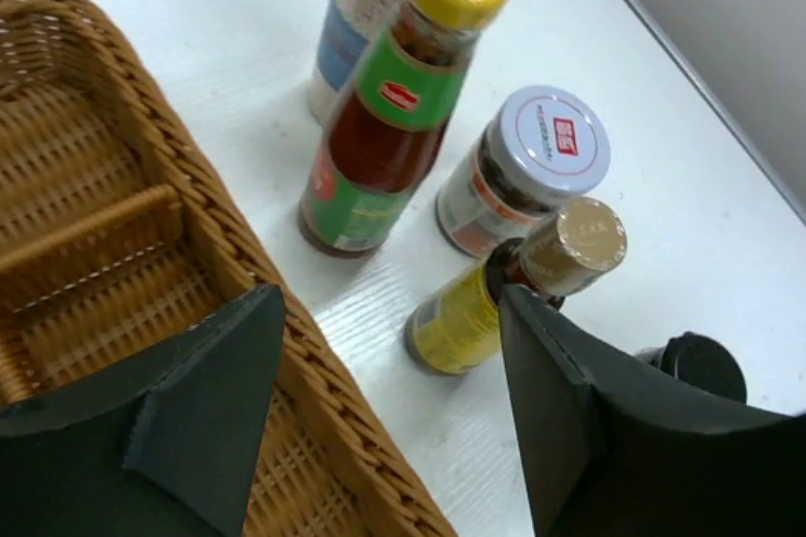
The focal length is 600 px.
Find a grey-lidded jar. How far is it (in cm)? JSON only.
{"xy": [539, 155], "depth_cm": 28.7}
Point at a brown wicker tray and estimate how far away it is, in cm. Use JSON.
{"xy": [87, 234], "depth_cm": 24.5}
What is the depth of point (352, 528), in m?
0.274
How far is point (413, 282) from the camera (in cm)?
34.5
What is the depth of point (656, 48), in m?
0.499
